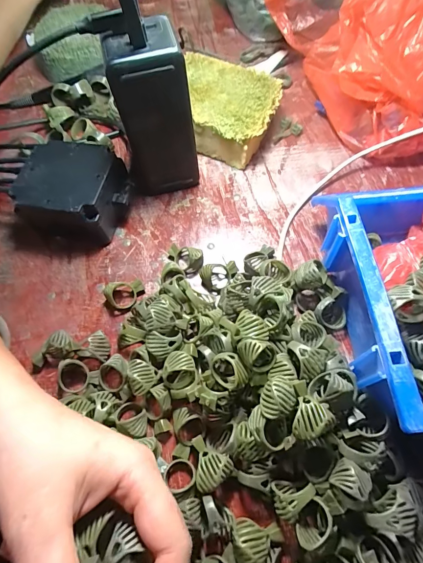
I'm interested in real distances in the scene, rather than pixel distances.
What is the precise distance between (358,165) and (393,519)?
11.44 inches

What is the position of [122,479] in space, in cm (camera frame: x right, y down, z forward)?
(-4.3, 9.5, 16.9)

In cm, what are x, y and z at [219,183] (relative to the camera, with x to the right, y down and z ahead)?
(0.7, -9.7, 33.4)

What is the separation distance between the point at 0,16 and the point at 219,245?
1.390ft

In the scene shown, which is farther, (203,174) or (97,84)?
(97,84)

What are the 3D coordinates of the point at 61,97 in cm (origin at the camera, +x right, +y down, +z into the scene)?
(-16.8, -20.7, 37.5)

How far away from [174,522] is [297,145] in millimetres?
337

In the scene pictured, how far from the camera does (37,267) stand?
1.007 feet

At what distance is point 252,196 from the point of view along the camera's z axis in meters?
0.326

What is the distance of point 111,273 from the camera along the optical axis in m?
0.299

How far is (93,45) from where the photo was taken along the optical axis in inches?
14.83

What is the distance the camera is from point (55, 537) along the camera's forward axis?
14.6cm

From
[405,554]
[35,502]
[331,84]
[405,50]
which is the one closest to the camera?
[35,502]

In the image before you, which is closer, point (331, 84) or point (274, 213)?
point (274, 213)

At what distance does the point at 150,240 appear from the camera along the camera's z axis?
0.310 metres

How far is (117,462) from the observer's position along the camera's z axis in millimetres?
171

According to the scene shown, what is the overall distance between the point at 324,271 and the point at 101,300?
0.601 feet

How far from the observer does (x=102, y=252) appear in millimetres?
307

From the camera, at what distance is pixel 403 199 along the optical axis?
0.261 metres

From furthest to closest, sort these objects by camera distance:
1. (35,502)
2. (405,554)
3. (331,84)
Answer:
(331,84), (405,554), (35,502)

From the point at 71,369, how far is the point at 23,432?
0.090 m

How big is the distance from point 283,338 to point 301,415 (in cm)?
5.2

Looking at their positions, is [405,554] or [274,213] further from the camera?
[274,213]
